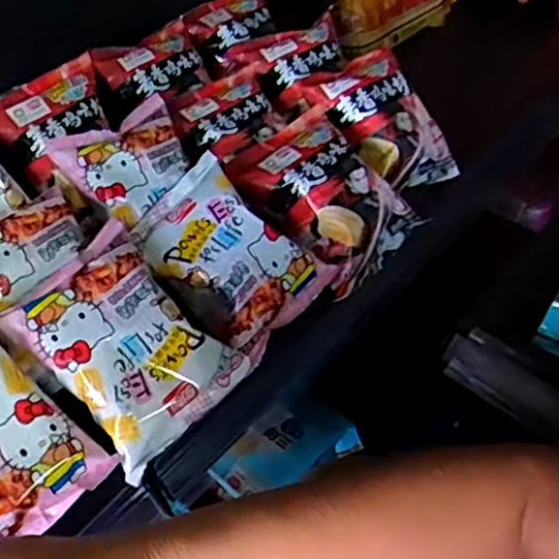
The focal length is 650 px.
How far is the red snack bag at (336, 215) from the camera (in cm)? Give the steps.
Opposite edges: (268, 137), (383, 266)
Actual size ≈ 16.5 cm
Size in pixels = √((383 - 268)² + (266 - 137)²) = 173 px
Distance = focal length × actual size / size in pixels = 650 × 16.5 / 173 = 62.0 cm
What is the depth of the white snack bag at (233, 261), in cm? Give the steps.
Opposite edges: (166, 192), (294, 319)
Actual size ≈ 16.1 cm
Size in pixels = √((294 - 166)² + (319 - 192)²) = 180 px
Distance = focal length × actual size / size in pixels = 650 × 16.1 / 180 = 58.1 cm
